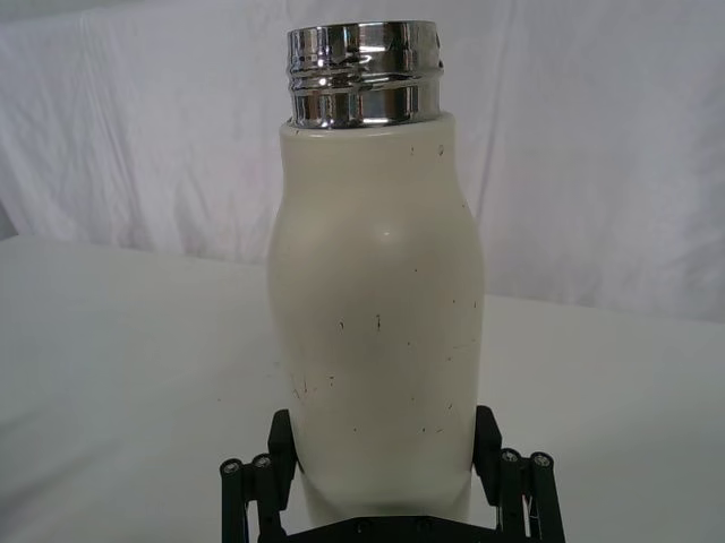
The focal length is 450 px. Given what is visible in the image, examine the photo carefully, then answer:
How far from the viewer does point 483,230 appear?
0.49 m

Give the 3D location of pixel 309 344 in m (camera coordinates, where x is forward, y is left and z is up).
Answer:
(0.127, 0.016, -0.019)

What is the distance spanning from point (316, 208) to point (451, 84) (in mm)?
376

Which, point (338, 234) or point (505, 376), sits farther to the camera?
point (505, 376)

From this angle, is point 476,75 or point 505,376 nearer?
point 505,376

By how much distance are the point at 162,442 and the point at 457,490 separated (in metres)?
0.23

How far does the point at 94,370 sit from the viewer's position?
0.38m

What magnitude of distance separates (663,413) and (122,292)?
534 millimetres

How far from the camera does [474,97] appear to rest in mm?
433

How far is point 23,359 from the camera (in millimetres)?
405

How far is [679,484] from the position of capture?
24.4 centimetres

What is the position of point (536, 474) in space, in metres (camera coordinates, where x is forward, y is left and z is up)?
(0.144, -0.055, -0.064)

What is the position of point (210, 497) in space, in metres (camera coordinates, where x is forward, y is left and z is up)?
(0.256, 0.090, -0.127)

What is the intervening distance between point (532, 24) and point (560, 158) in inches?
4.82

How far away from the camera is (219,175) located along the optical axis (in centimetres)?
59.5

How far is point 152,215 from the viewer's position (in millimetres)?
673

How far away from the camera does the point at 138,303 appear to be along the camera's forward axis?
48.7cm

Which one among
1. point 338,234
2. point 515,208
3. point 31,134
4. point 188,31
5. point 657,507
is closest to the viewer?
point 338,234

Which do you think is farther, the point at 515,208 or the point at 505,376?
the point at 515,208

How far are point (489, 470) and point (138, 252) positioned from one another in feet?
1.98

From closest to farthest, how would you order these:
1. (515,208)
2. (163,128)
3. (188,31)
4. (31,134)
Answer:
(515,208) → (188,31) → (163,128) → (31,134)

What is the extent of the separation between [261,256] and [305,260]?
526mm

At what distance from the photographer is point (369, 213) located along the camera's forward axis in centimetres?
11.1
